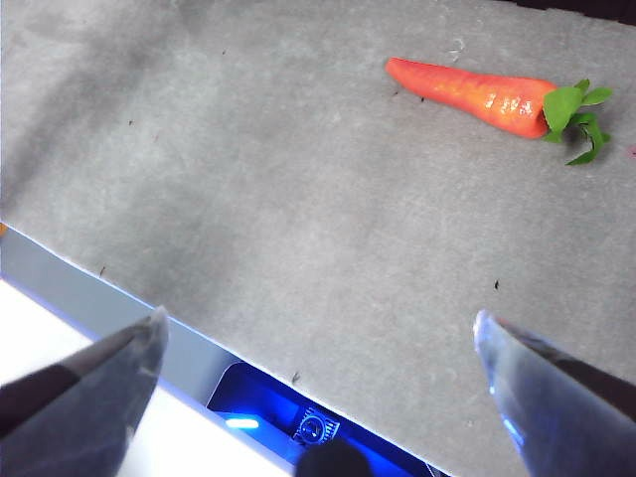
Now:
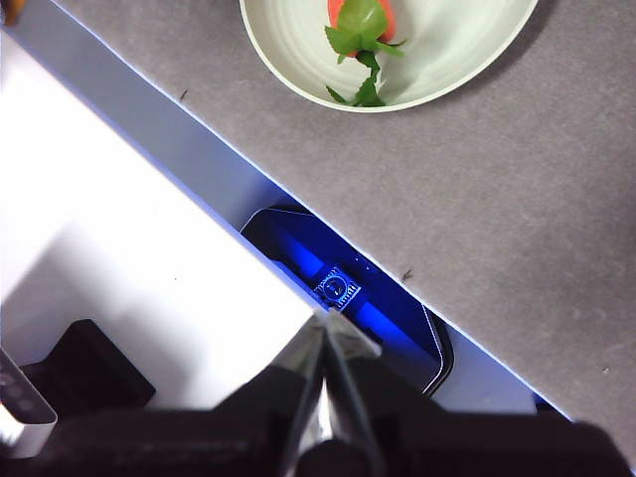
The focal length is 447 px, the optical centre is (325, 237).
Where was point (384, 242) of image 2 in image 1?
[271, 352]
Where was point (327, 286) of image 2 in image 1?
[304, 429]
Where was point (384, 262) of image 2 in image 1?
[274, 370]
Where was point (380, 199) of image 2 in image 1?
[263, 316]
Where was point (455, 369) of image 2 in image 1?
out of view
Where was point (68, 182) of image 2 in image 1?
[10, 364]
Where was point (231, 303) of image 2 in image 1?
[152, 443]
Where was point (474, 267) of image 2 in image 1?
[345, 356]
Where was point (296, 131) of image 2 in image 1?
[192, 277]
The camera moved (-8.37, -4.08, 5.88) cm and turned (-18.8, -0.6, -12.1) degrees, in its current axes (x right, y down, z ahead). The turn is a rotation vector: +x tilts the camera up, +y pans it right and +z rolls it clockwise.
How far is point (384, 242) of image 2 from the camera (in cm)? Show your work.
Same point in image 1: (271, 352)
Lens distortion: small
Without the rotation = (271, 352) rotated by (18.8, 0.6, 12.1) degrees = (270, 191)
Parallax in x = 270 - 384 = -114 px
Pixels from centre = 270 - 325 = -55 px
Depth = (focal length · move right - pixels from centre · move ahead) / parallax = (447 · (-8.37) - (-55) · 5.88) / (-114) = (-3741.39 - (-323.4)) / (-114) = -3417.99 / (-114) = 30.0 cm
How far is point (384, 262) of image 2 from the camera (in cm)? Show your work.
Same point in image 1: (274, 370)
Lens distortion: small
Without the rotation = (274, 370) rotated by (18.8, 0.6, 12.1) degrees = (270, 208)
Parallax in x = 270 - 384 = -114 px
Pixels from centre = 270 - 325 = -55 px
Depth = (focal length · move right - pixels from centre · move ahead) / parallax = (447 · (-8.37) - (-55) · 5.88) / (-114) = (-3741.39 - (-323.4)) / (-114) = -3417.99 / (-114) = 30.0 cm
